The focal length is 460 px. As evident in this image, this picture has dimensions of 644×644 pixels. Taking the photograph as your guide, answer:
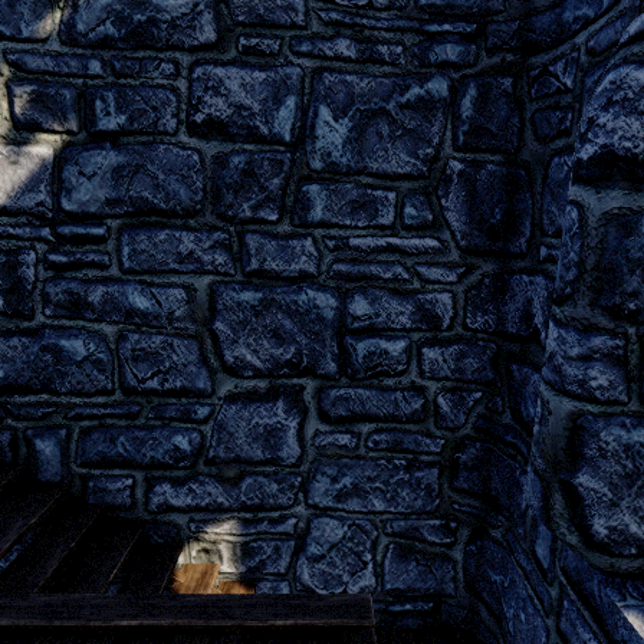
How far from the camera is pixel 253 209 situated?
3.78m

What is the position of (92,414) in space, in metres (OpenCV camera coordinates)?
(-1.97, 0.79, 4.14)

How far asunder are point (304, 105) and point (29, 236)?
246 cm

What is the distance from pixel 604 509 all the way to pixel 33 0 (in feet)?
17.0

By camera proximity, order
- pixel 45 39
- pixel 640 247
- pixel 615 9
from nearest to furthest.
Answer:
pixel 640 247 < pixel 615 9 < pixel 45 39

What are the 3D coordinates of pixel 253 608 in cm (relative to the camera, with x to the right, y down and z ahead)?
(-32, 137, 230)

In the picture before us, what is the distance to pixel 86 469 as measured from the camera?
13.9 feet

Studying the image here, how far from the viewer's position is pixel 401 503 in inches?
168

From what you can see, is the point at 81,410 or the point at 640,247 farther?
the point at 81,410

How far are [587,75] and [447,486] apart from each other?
3.45 metres

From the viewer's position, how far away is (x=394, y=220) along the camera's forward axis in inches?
149

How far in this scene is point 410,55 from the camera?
3.53 metres

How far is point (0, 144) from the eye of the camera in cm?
371

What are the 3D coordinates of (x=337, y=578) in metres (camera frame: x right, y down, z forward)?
(0.16, 2.40, 4.43)

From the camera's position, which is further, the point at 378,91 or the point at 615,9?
the point at 378,91

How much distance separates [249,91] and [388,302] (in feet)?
6.70

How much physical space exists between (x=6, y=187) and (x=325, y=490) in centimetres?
368

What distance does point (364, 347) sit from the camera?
3997 millimetres

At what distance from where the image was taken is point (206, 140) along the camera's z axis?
3678mm

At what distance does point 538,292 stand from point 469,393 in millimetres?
1119

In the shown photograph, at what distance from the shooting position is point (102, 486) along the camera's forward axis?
4267mm

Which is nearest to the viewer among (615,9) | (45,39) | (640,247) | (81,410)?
(640,247)

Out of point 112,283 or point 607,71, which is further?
point 112,283
